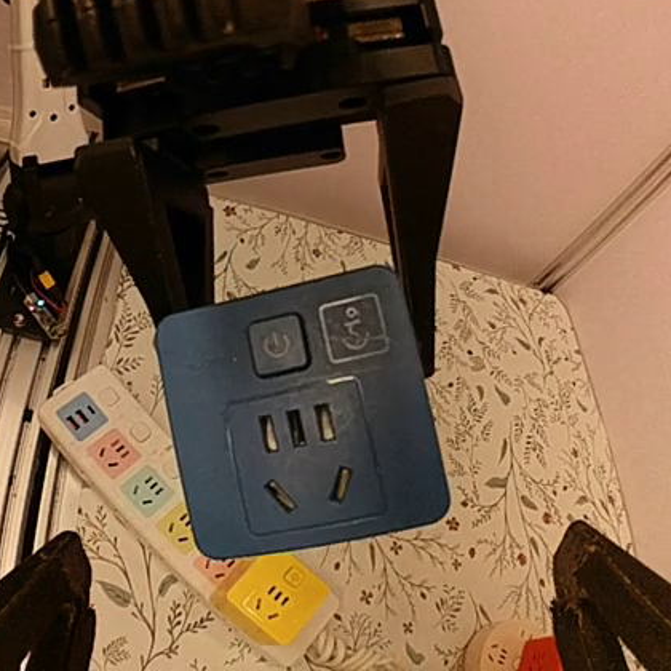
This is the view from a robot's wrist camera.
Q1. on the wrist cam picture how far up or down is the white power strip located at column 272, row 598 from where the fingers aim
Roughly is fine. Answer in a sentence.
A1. From the hand camera's perspective, the white power strip located at column 272, row 598 is offset from the gripper centerline by 10 inches down.

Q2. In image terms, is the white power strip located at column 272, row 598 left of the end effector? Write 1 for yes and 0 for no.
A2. 1

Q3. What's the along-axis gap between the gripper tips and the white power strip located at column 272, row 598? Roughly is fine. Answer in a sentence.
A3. Measured along the approach axis, the fingertips are short of the white power strip located at column 272, row 598 by 6 inches.

